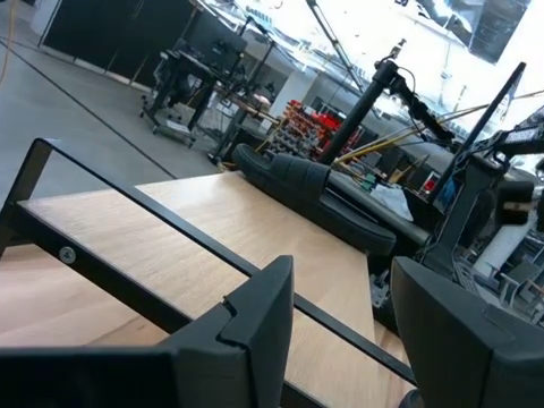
depth order the spot at pixel x=193, y=221 vs the spot at pixel x=137, y=166 - farther: the spot at pixel x=137, y=166
the spot at pixel x=253, y=255 depth (from camera): 28 cm
viewer distance to the spot at pixel x=287, y=295: 9 cm
the spot at pixel x=69, y=313 depth value: 32 cm
the spot at pixel x=417, y=99 depth value: 121 cm
